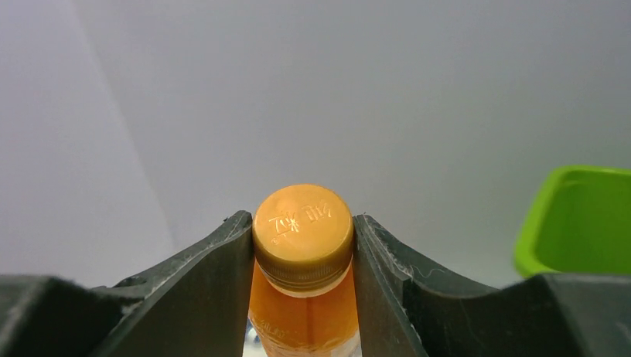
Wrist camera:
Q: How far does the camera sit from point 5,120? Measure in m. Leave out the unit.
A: 0.618
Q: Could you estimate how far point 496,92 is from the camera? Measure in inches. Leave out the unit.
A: 24.3
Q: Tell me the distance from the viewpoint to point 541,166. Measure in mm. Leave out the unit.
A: 658
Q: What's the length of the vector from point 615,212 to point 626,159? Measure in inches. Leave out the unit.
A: 6.2
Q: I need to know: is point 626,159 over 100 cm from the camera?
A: no
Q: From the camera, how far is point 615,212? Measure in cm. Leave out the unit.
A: 52.7
